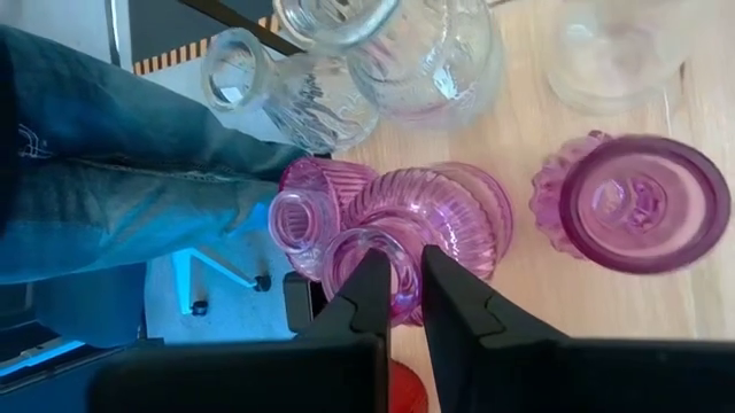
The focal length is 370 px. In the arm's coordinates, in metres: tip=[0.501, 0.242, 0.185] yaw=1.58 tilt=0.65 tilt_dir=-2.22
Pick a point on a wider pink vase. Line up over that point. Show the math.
Wider pink vase: pixel (637, 204)
Spot straight below the gripper: (401, 268)
Gap right in the image ≈ 0.060 m
Gap up in the image ≈ 0.019 m
Image right, in the arm's axes = (cos(yaw), sin(yaw)) = (cos(1.58), sin(1.58)) = (-0.009, 1.000)
Image up, in the arm's axes = (-sin(yaw), cos(yaw)) = (-1.000, -0.009)
Move = gap right * image right + gap up * image up = 0.060 * (-0.009, 1.000) + 0.019 * (-1.000, -0.009) = (-0.020, 0.060) m
New position = tip + move = (0.501, 0.242) + (-0.020, 0.060) = (0.481, 0.302) m
Distance to move = sqrt((-0.020)^2 + 0.060^2) = 0.063 m
Lined up before moving (within 0.02 m)? 0.063 >= 0.02, so no
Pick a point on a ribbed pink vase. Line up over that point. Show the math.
Ribbed pink vase: pixel (427, 216)
Spot straight below the gripper: (401, 268)
Gap right in the image ≈ 0.002 m
Gap up in the image ≈ 0.016 m
Image right, in the arm's axes = (cos(yaw), sin(yaw)) = (cos(1.58), sin(1.58)) = (-0.009, 1.000)
Image up, in the arm's axes = (-sin(yaw), cos(yaw)) = (-1.000, -0.009)
Move = gap right * image right + gap up * image up = 0.002 * (-0.009, 1.000) + 0.016 * (-1.000, -0.009) = (-0.016, 0.002) m
New position = tip + move = (0.501, 0.242) + (-0.016, 0.002) = (0.485, 0.244) m
Distance to move = sqrt((-0.016)^2 + 0.002^2) = 0.016 m
Lined up before moving (within 0.02 m)? 0.016 < 0.02, so yes
